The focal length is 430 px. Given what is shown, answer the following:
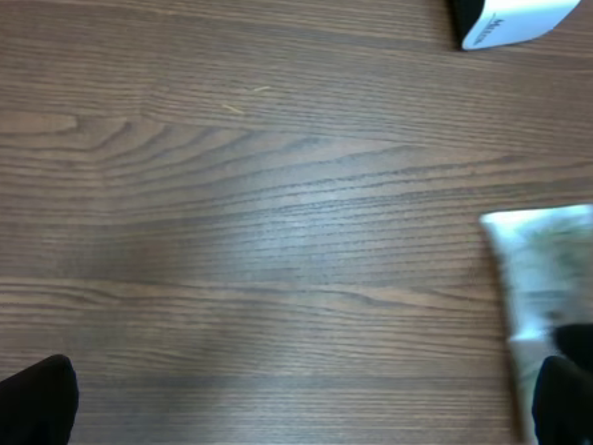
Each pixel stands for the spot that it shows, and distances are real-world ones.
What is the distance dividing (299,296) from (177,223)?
0.11m

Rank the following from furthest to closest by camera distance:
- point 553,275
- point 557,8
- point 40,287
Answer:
point 553,275 → point 557,8 → point 40,287

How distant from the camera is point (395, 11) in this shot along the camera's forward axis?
0.37 metres

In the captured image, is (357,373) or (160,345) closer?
(160,345)

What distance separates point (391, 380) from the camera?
13.73 inches

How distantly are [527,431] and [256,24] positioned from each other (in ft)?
1.13

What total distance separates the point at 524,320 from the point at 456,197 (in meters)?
0.12

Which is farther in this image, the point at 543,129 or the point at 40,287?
the point at 543,129

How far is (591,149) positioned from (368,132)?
0.21 metres

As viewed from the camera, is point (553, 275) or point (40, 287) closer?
point (40, 287)

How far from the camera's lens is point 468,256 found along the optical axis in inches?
14.44

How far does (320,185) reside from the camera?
35.1 centimetres

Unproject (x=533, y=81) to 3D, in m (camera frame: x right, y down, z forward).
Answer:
(0.215, -0.127, 0.388)

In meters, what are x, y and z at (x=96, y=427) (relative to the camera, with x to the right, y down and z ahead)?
(-0.146, 0.150, 0.313)

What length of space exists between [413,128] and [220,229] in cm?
18.2

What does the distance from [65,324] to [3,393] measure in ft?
0.89

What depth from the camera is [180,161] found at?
0.34 meters

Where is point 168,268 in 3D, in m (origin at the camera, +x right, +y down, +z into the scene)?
(-0.097, 0.035, 0.328)

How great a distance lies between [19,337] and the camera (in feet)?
1.02

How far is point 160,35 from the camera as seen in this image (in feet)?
1.11

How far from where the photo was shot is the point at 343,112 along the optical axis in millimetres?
358

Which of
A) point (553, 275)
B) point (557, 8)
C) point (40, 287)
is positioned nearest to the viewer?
point (40, 287)

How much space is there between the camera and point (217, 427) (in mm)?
326
